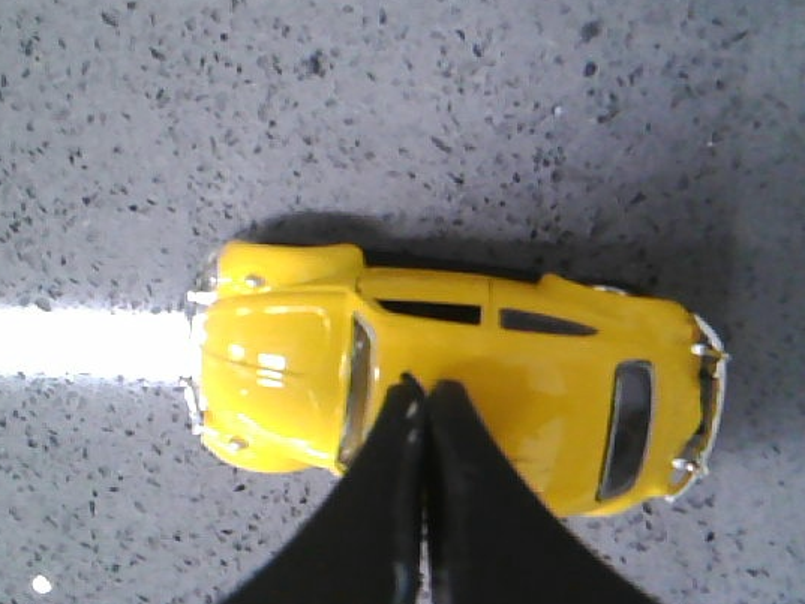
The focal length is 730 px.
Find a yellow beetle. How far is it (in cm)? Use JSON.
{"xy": [595, 382], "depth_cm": 13.2}
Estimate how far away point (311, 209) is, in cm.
16.7
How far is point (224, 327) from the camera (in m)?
0.140
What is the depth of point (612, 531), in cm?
17.2
